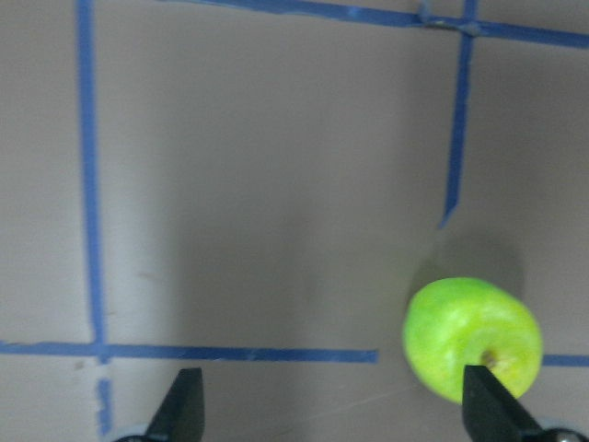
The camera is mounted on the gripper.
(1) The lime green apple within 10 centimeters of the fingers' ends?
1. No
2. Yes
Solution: 1
